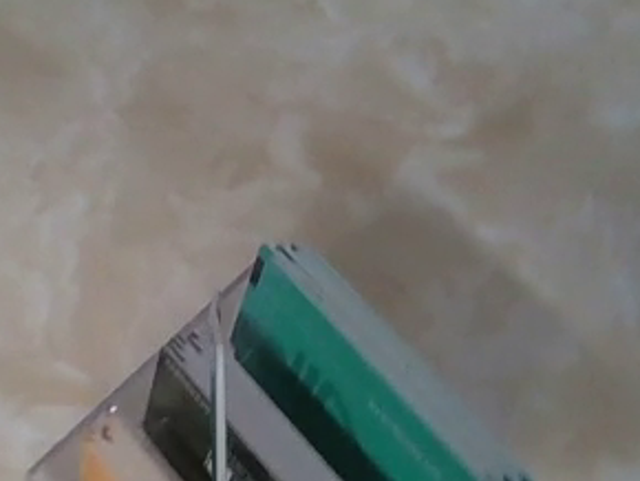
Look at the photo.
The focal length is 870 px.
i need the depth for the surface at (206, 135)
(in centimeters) Approx. 34.6 cm.
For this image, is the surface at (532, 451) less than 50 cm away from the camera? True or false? True.
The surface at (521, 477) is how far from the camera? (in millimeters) Approx. 211 mm.
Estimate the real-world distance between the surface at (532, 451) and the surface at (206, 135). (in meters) Approx. 0.169 m.
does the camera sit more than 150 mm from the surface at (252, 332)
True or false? True.
